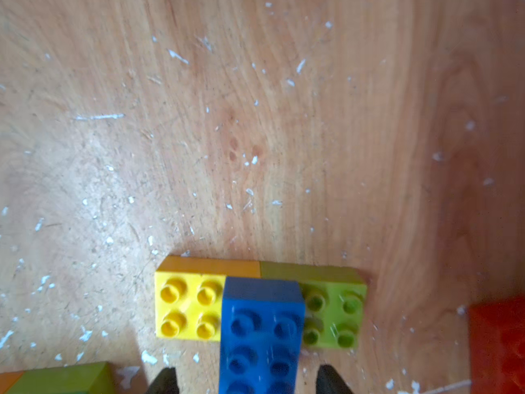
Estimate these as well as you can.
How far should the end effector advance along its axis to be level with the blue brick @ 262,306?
0.8 inches
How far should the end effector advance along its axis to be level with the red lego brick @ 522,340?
1.2 inches
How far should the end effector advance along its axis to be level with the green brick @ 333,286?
1.5 inches
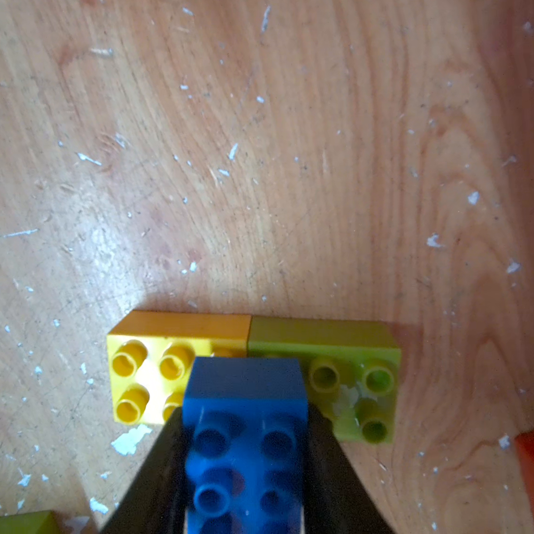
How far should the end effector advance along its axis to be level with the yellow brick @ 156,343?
0.8 inches
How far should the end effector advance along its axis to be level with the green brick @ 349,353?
0.7 inches
